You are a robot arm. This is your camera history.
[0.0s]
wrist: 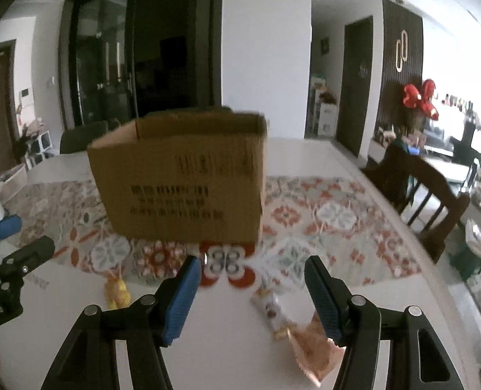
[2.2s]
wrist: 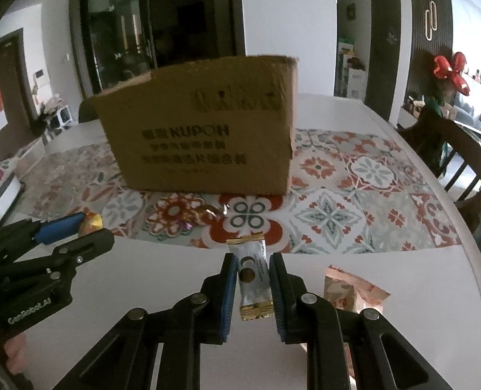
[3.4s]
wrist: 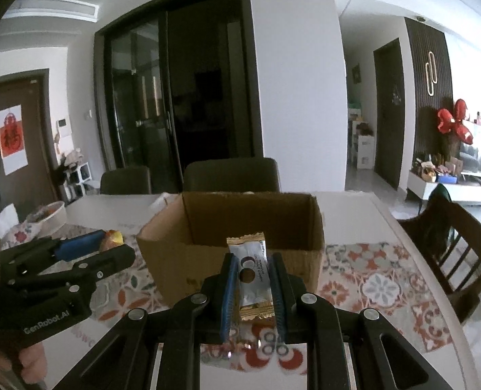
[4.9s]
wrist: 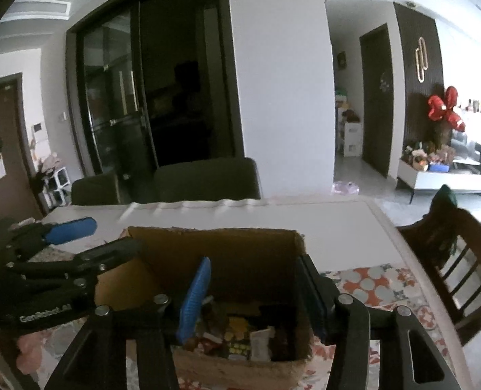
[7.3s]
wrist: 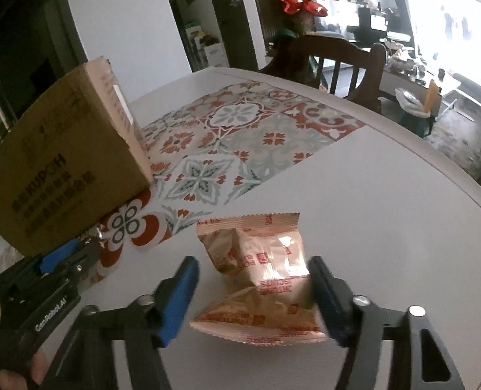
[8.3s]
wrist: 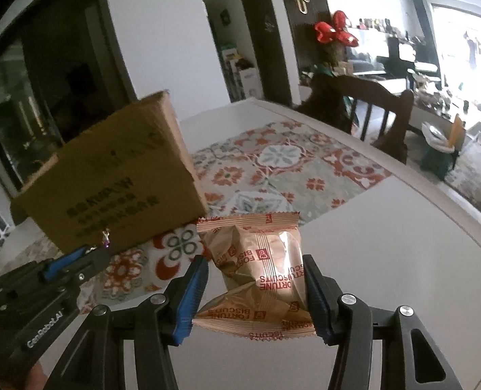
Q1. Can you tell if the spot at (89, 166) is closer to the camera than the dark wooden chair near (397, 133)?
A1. yes

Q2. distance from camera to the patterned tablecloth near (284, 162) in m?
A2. 0.313 metres

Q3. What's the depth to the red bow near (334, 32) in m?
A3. 1.758 metres

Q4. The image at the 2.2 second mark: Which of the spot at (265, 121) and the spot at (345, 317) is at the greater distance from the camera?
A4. the spot at (265, 121)

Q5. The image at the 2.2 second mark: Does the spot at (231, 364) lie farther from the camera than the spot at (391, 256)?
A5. no

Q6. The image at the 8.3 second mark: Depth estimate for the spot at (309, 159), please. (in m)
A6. 0.304 metres

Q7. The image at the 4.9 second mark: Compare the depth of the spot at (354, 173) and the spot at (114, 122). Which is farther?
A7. the spot at (354, 173)

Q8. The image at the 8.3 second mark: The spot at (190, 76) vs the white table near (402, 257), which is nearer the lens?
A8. the white table near (402, 257)

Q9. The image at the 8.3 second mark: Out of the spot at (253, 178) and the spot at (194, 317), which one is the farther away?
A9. the spot at (253, 178)

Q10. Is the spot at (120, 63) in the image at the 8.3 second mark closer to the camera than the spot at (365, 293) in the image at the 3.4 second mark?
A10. no

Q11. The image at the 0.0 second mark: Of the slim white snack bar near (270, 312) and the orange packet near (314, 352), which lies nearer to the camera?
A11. the orange packet

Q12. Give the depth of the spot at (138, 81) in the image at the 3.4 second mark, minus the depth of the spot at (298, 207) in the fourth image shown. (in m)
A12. 0.954 metres

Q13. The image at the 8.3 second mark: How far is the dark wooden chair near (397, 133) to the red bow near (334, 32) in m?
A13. 2.435 metres

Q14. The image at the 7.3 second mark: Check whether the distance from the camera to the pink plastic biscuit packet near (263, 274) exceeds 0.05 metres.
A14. yes

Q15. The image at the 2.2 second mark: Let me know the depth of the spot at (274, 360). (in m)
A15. 0.115 metres

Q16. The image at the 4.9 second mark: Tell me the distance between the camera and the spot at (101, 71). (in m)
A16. 1.256 metres

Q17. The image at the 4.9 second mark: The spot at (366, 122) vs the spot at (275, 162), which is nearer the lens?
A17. the spot at (275, 162)

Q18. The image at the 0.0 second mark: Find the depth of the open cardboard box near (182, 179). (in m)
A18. 0.226 metres

